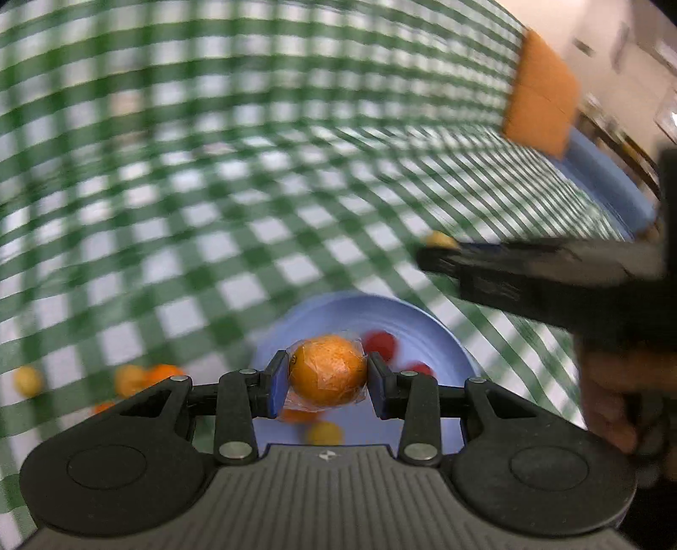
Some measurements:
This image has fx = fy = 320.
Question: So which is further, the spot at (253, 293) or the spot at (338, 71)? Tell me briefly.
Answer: the spot at (338, 71)

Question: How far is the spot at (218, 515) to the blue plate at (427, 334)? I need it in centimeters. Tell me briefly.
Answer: Estimated: 26.3cm.

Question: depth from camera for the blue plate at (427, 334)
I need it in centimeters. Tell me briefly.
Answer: Around 28.0cm.

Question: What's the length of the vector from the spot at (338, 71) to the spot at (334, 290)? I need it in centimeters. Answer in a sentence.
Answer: I'd say 38.3cm.

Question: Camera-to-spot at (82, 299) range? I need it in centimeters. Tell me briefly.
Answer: Maybe 22.0cm.

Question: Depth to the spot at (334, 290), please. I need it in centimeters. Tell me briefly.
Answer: Close to 30.2cm.

